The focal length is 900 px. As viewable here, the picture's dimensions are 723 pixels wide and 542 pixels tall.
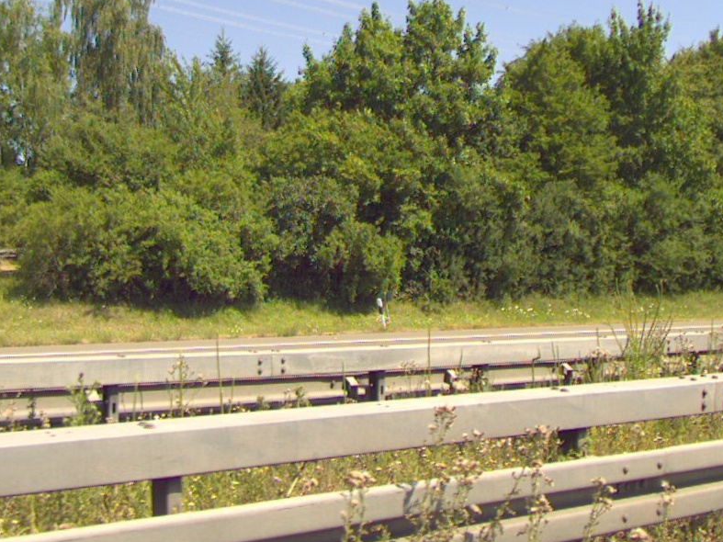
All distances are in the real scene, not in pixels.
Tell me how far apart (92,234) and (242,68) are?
126 ft

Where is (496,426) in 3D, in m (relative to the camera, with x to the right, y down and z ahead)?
(0.54, 0.61, 3.85)

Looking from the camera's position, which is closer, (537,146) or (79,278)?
(79,278)

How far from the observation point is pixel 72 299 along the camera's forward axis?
87.5 ft

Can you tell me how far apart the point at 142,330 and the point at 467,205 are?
1690cm

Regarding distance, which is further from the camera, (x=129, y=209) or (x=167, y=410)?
(x=129, y=209)

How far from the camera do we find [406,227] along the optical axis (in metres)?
34.0

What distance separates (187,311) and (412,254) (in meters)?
10.1

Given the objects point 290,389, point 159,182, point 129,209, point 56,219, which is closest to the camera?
point 290,389

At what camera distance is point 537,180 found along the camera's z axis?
3928cm

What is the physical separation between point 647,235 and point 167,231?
2447 cm

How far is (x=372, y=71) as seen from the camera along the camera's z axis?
123 ft

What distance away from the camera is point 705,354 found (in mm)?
8522

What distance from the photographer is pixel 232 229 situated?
100.0 ft

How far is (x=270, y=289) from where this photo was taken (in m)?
31.5

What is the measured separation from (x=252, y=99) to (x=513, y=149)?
27884mm

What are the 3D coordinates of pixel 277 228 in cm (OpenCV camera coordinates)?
(-289, -140, 3075)

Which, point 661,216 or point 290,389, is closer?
point 290,389

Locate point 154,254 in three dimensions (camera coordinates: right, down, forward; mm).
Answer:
(-6430, -474, 27550)

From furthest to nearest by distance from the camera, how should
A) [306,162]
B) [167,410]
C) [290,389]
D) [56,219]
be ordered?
1. [306,162]
2. [56,219]
3. [290,389]
4. [167,410]

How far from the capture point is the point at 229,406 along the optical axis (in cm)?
514

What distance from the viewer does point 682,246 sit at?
144 feet

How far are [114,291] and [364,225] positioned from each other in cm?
887
